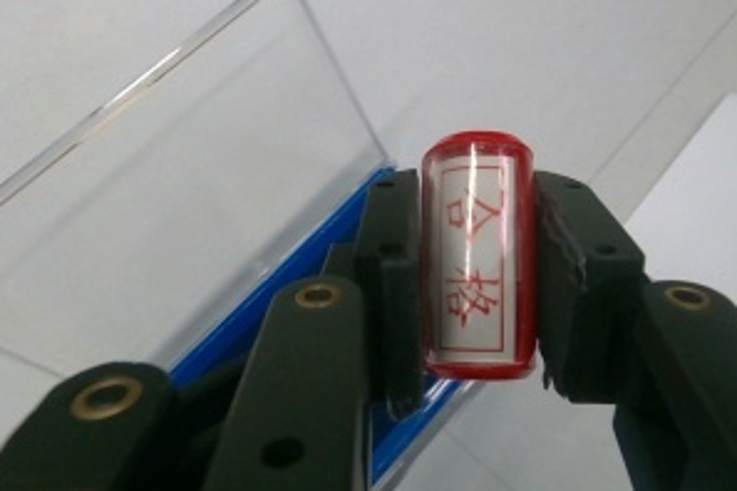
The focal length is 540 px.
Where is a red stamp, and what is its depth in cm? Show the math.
Location: (477, 269)
Endpoints: (478, 132), (478, 378)
Apparent size = 378 − 132 = 246 px
Actual size ≈ 4.7 cm
Distance from the camera = focal length × actual size / apparent size = 540 × 4.7 / 246 = 10.3 cm
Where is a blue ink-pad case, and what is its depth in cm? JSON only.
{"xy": [246, 318], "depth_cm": 20.3}
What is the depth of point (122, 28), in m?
0.267
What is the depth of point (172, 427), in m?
0.063
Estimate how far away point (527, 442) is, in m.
0.202
